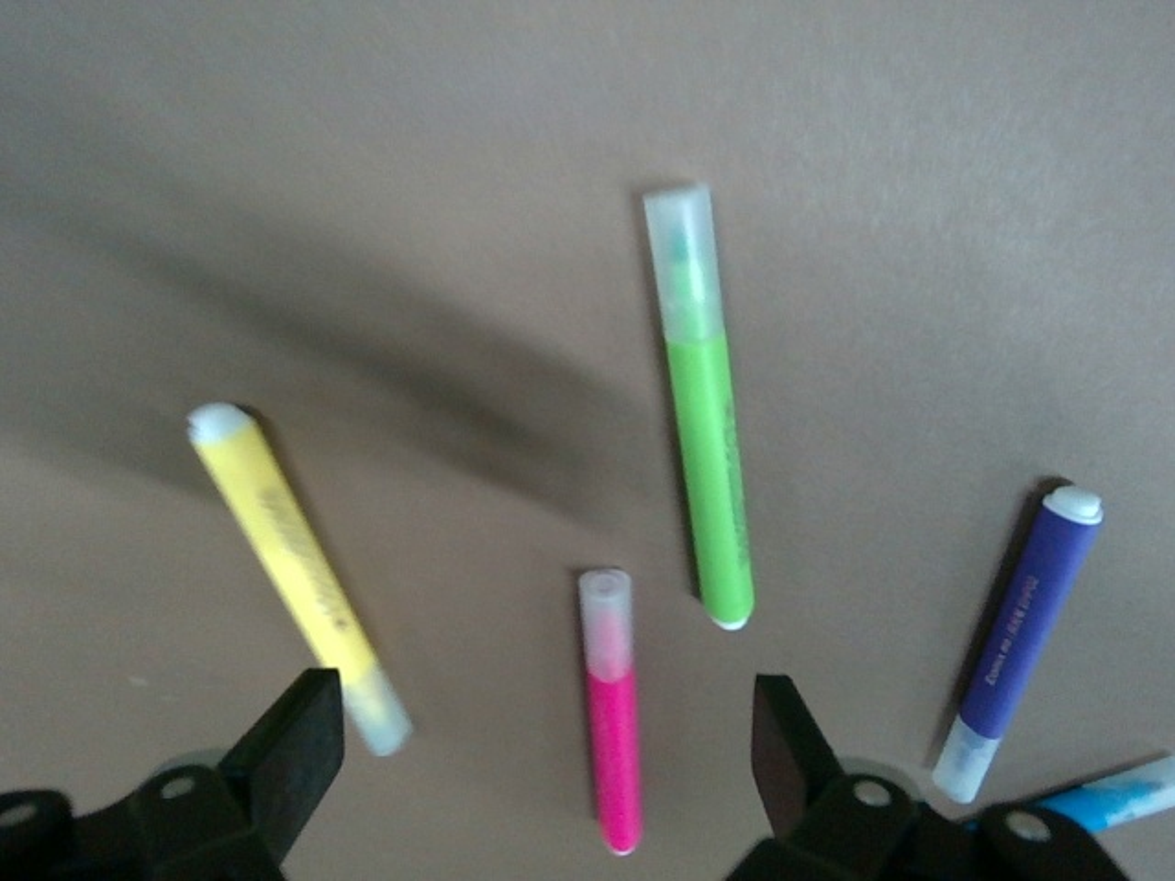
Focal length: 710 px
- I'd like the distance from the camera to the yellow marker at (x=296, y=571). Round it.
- I'd say 21 centimeters.
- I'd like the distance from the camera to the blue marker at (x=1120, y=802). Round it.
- I'd say 27 centimeters.
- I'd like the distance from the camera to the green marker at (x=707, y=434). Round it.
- I'd say 19 centimeters.
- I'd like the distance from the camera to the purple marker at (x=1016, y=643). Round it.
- I'd say 23 centimeters.
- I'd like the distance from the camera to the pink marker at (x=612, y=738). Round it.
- I'd say 24 centimeters.
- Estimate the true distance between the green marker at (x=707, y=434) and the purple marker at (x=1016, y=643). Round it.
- My estimate is 13 centimeters.
